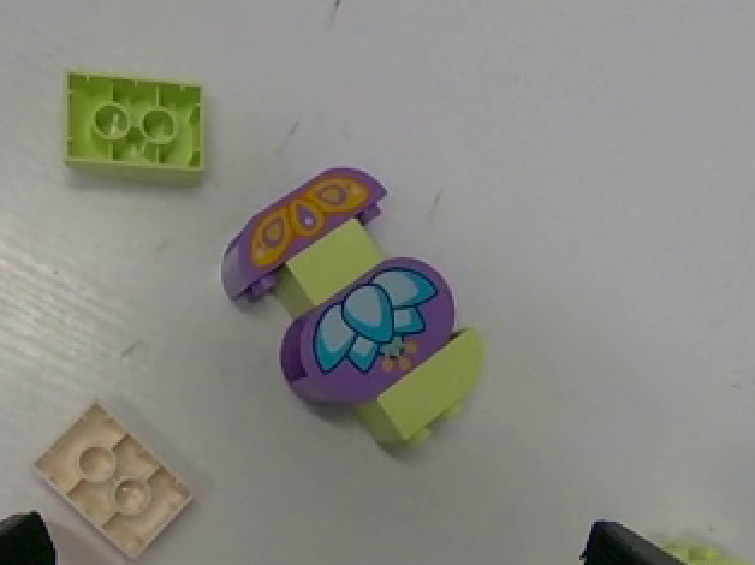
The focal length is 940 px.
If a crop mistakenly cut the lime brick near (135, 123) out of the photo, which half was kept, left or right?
right
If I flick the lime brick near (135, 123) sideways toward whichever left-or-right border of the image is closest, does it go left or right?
left
